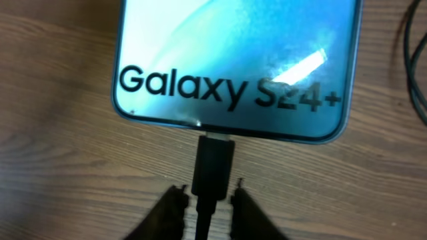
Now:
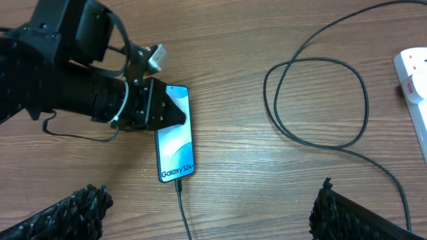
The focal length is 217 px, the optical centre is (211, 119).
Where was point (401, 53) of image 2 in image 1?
out of view
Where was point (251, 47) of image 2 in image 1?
out of view
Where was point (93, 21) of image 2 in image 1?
moved
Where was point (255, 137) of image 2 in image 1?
[357, 107]
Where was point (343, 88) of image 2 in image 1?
out of view
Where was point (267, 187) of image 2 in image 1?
[352, 189]
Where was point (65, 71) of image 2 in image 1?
out of view
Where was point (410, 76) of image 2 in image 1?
out of view
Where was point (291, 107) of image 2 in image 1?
out of view
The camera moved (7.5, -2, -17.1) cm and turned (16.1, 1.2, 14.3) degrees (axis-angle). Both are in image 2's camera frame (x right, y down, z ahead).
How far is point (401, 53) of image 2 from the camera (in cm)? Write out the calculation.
Match in image 1: out of view, so can't triangulate
Depth by eye ≈ 38.6 cm
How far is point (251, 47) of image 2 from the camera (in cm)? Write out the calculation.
Match in image 1: out of view, so can't triangulate
Depth by eye ≈ 46.9 cm
